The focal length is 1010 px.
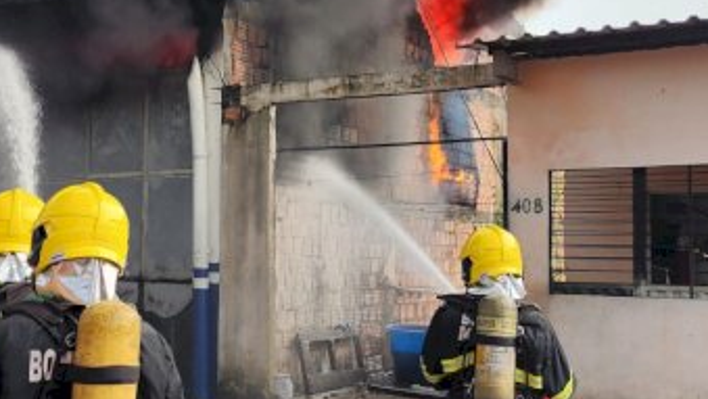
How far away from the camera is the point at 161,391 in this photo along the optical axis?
2720 mm

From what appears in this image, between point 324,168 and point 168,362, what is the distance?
27.9 feet

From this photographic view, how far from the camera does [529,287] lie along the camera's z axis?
8338mm

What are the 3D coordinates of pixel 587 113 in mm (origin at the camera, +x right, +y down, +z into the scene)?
(1857, -686, 8290)

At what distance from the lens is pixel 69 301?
2.67m

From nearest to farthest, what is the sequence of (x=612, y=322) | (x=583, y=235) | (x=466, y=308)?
1. (x=466, y=308)
2. (x=612, y=322)
3. (x=583, y=235)

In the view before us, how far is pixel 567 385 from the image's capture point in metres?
4.52

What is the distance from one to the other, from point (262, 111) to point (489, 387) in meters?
6.23

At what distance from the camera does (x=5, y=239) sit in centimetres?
415

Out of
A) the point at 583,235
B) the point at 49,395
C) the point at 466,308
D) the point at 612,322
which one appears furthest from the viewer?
the point at 583,235

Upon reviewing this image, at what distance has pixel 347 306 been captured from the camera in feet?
37.5

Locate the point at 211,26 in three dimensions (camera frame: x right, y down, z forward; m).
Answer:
(-1.43, -1.75, 10.11)

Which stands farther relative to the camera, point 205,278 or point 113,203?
point 205,278

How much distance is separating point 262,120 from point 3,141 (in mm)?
3432

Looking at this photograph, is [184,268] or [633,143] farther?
[184,268]

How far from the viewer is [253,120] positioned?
10.0 m

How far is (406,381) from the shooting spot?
434 inches

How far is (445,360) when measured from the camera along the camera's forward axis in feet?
14.8

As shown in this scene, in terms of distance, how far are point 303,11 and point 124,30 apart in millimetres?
2235

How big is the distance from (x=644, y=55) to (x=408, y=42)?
5209 millimetres

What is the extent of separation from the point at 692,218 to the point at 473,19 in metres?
4.42

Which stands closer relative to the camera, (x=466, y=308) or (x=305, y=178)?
(x=466, y=308)

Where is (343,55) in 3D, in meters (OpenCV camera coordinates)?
(-0.13, -1.70, 11.93)
